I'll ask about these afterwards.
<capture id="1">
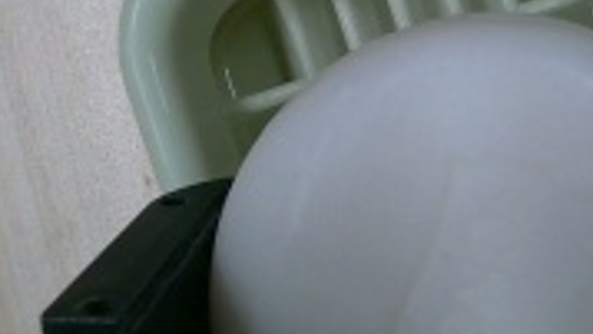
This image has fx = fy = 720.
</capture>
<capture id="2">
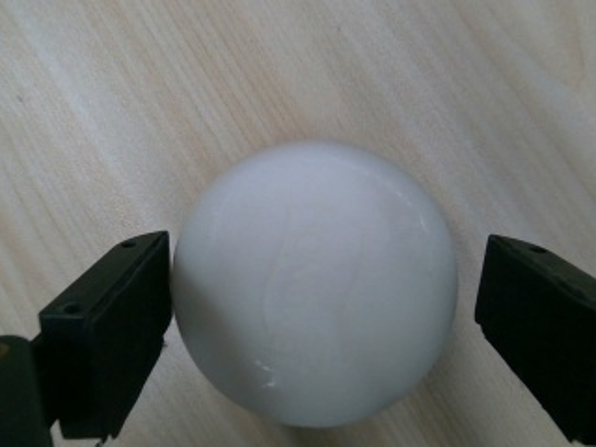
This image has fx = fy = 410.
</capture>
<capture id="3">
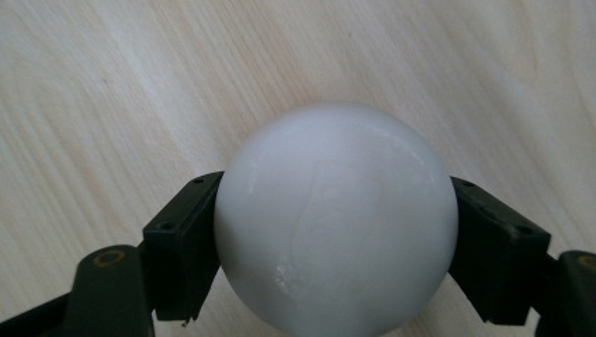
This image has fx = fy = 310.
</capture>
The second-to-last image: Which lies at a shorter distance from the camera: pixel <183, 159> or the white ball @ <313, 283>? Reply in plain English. It's the white ball @ <313, 283>.
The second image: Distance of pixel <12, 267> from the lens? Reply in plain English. It's 0.120m away.
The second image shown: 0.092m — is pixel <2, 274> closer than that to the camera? Nope.
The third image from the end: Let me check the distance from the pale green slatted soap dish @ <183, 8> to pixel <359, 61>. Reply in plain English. Around 0.043m.
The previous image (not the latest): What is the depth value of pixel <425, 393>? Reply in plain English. Depth: 0.126m.
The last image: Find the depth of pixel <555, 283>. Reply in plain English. Depth: 0.061m.
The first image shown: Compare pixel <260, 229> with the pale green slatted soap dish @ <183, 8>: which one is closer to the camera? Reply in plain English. Pixel <260, 229> is closest.
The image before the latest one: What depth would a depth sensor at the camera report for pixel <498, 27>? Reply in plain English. Maybe 0.120m.
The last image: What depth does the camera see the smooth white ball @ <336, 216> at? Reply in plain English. I'd say 0.069m.
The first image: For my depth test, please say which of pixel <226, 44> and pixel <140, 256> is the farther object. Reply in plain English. Pixel <226, 44>, it's more distant.
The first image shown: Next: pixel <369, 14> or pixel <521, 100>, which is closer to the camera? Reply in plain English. Pretty sure it's pixel <521, 100>.
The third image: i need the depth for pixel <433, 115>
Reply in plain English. It's roughly 0.118m from the lens.
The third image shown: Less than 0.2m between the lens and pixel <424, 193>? Yep.
